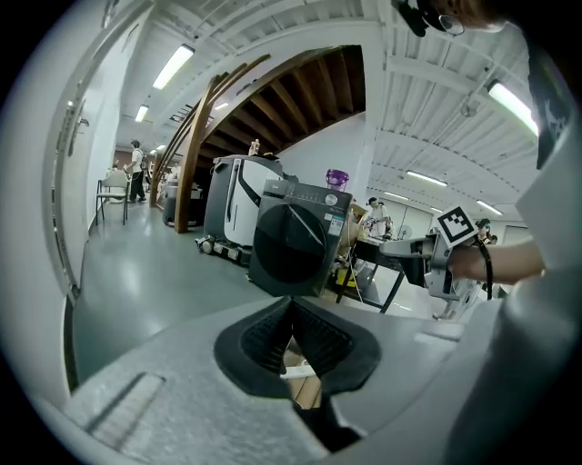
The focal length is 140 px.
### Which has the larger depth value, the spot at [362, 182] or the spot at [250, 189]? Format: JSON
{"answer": "spot at [362, 182]"}

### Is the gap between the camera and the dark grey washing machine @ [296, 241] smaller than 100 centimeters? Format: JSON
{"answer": true}

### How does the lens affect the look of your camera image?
It is a wide fisheye view, with curved lines and dark corners.

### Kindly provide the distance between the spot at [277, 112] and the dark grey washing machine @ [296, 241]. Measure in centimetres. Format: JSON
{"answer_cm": 185}

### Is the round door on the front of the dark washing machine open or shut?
Shut

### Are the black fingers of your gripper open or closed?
Closed, or nearly so

